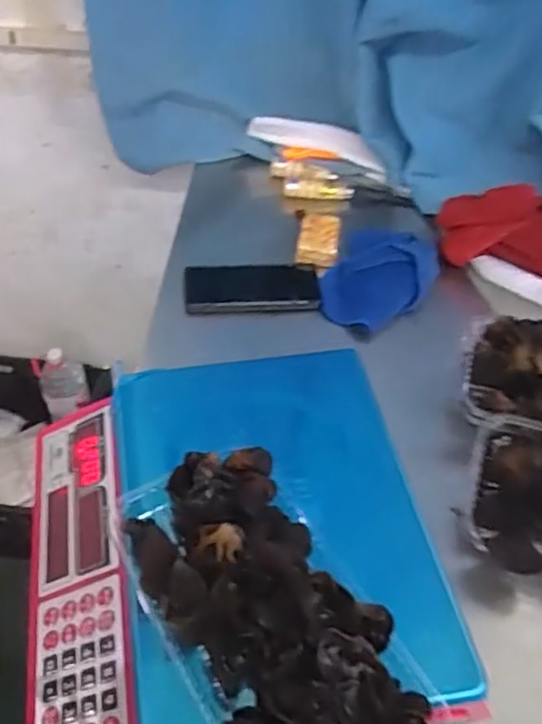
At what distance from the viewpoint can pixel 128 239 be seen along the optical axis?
48.75 inches

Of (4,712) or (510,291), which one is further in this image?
(4,712)

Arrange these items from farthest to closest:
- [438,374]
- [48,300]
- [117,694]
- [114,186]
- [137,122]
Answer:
[48,300] > [114,186] > [137,122] > [438,374] > [117,694]

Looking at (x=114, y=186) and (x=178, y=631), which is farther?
(x=114, y=186)

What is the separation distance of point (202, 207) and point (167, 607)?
0.682 meters

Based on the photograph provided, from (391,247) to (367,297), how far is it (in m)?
0.080

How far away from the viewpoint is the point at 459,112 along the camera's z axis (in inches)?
34.71

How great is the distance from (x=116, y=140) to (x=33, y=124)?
19.0 cm

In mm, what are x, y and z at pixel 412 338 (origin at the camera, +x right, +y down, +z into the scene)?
(159, -26, 782)

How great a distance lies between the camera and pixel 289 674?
1.304 feet

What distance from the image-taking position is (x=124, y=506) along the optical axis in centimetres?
47.1

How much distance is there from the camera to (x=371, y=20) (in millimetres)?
807

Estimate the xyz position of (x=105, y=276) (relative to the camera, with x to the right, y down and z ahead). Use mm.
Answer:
(-339, -174, 1314)

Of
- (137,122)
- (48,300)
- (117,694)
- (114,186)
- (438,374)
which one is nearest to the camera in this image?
(117,694)

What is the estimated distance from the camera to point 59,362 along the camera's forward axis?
4.632 feet

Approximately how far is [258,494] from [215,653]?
10.9 cm

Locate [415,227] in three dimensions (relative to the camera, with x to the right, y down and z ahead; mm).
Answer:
(185, -177, 898)

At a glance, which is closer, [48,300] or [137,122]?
[137,122]

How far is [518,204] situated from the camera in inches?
32.76

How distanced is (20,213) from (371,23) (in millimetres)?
728

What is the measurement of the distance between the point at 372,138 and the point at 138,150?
34.7cm

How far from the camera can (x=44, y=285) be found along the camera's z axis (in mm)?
1351

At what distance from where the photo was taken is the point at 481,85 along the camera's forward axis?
85.4 centimetres
